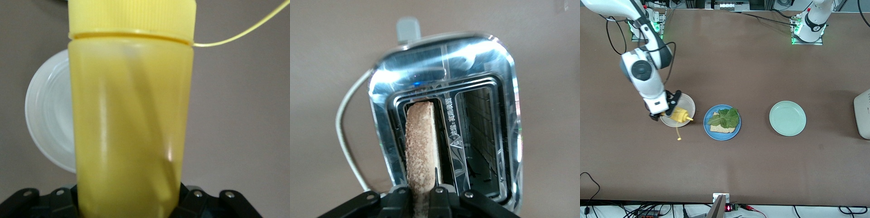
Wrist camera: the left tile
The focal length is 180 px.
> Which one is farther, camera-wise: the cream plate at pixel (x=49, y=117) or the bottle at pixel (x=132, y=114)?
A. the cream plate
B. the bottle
A
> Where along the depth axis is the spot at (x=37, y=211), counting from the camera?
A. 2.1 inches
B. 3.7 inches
B
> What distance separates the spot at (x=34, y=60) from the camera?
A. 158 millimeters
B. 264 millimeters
B
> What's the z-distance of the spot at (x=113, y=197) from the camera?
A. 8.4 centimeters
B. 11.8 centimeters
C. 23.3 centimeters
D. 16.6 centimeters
A
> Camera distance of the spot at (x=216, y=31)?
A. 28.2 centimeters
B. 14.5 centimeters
A
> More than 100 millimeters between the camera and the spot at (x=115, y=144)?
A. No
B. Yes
A
